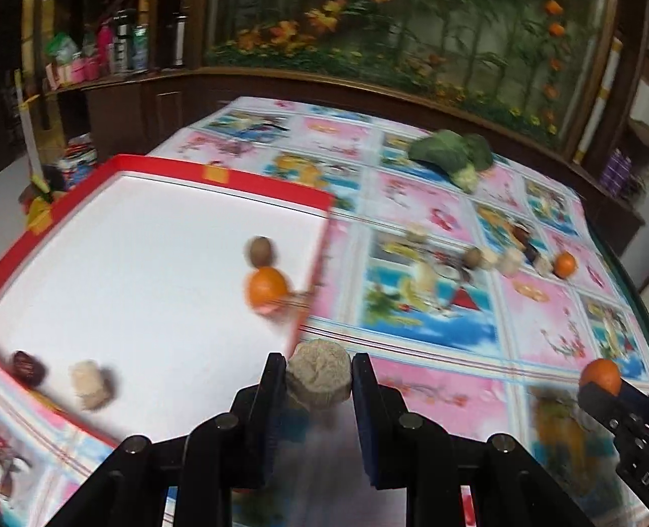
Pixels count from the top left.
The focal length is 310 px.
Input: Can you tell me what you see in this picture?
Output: My black gripper is at a pale round object over a table with a colourful patterned cloth, a red-rimmed white tray, and several small fruit- and vegetable-like items.
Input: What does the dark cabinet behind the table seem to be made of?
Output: Dark wood
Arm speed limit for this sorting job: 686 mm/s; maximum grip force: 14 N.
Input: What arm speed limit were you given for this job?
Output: 686 mm/s
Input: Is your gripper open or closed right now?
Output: It is partly open, with its jaws on either side of a pale round object.
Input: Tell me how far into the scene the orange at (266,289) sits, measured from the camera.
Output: around 7.6 inches
